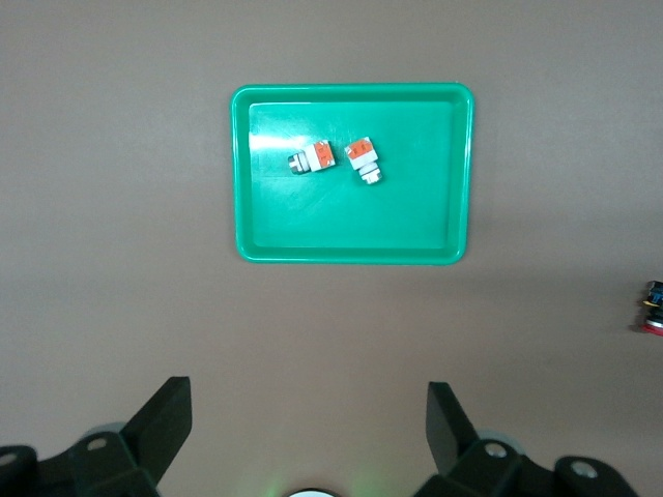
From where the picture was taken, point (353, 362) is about 0.652 m away.
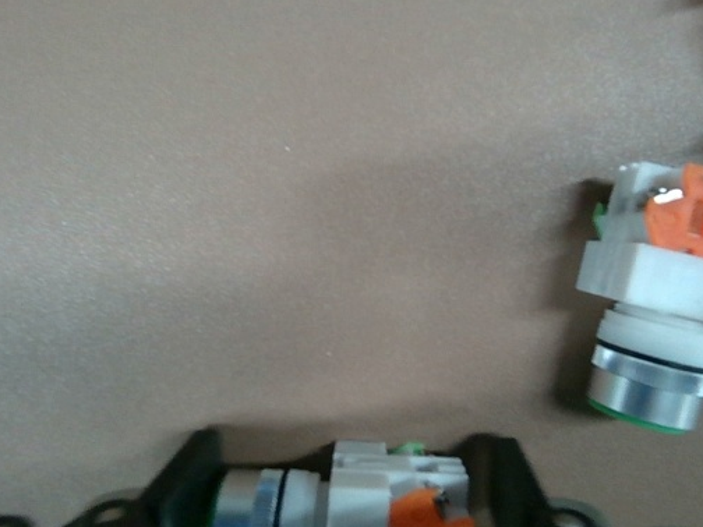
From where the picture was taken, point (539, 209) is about 0.144 m away.
